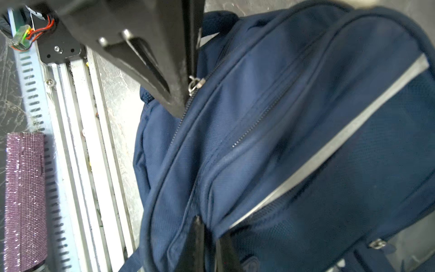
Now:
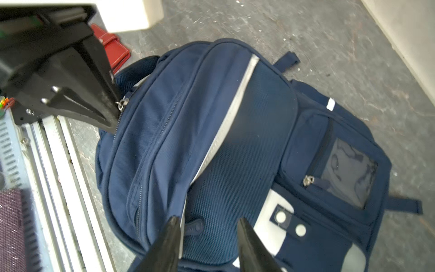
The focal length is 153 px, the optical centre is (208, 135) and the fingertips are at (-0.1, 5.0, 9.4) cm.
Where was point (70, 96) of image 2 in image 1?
[136, 47]
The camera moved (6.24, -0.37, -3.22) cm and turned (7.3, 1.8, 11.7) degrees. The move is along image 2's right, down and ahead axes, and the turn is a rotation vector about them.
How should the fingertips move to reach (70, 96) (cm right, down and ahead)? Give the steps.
In image 1: (136, 47)
Lens distortion: small
With the camera's turn undone = (136, 47) rotated by (-7.3, -1.8, -11.7) degrees = (120, 86)
Parallax in x = 120 − 70 = 50 px
Pixels from centre = 120 − 208 = -88 px
Depth = (focal length × move right − pixels from centre × move ahead) ÷ parallax = (153 × 6.24 − (-88) × (-3.22)) ÷ 50 = (954.72 − 283.36) ÷ 50 = 671.36 ÷ 50 = 13.4 cm
Right of the camera ≈ -12.1 cm
Down from the camera ≈ -3.2 cm
Offset = (right, down, depth) − fingertips = (-12.1, -3.2, 13.4) − (-0.1, 5.0, 9.4) = (-12.0, -8.2, 4.0) cm
If I closed now, would that point be between the fingertips? no
